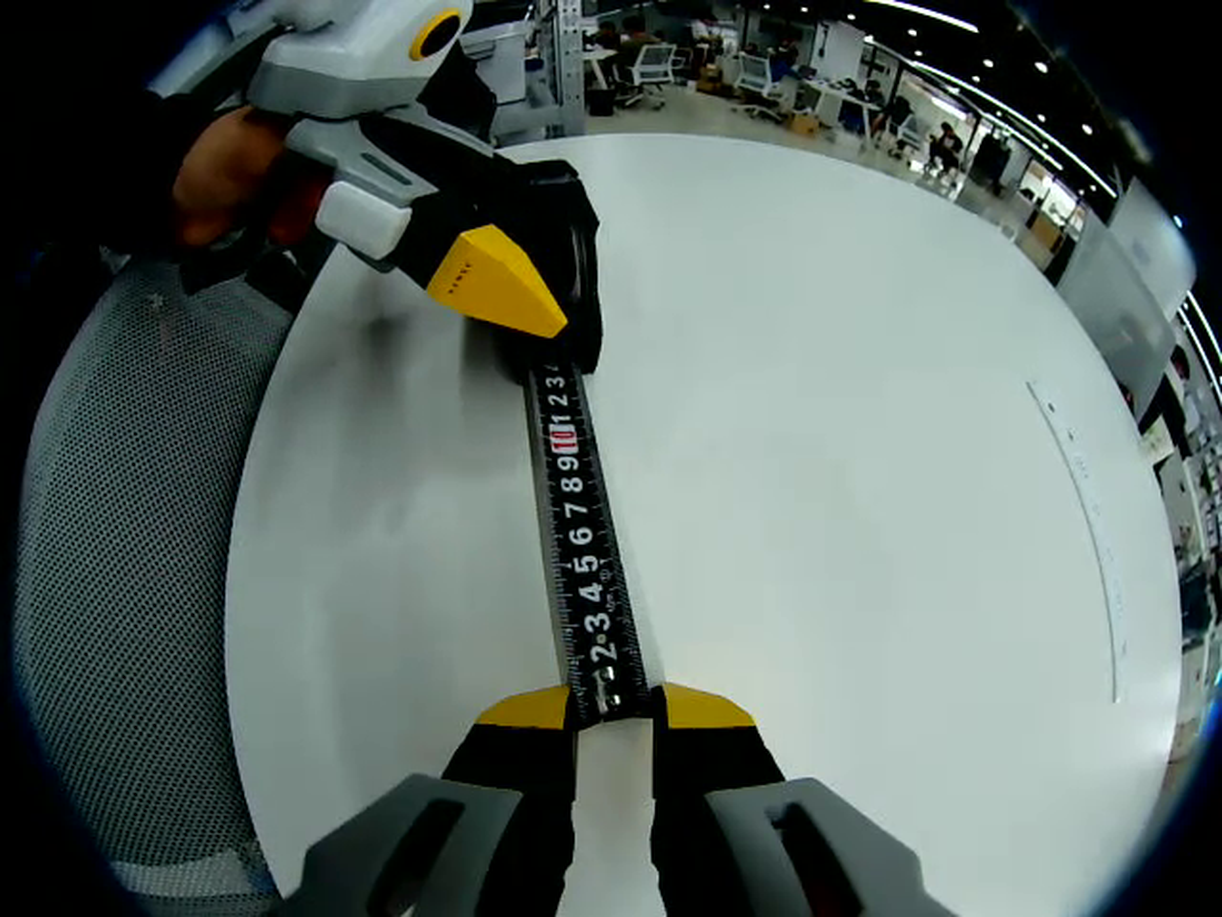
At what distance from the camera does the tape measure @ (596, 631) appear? Approximately 11.5 cm.
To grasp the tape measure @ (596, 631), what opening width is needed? 2.3 cm
